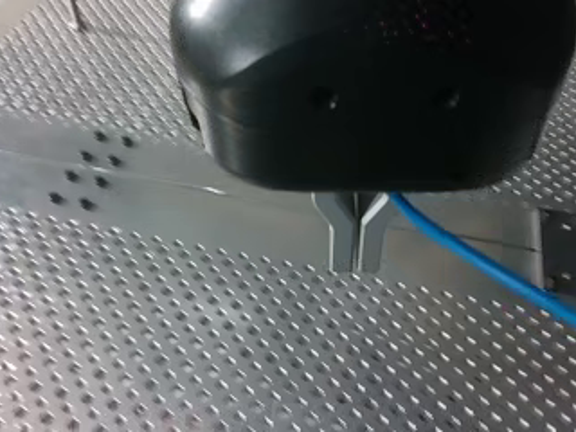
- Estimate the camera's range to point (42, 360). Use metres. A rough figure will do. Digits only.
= 0.42
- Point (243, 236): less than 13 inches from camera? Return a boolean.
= false
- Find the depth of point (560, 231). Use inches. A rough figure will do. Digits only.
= 20
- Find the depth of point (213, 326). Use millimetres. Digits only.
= 436
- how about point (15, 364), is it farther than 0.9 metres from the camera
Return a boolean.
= false
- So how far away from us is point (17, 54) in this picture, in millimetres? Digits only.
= 683
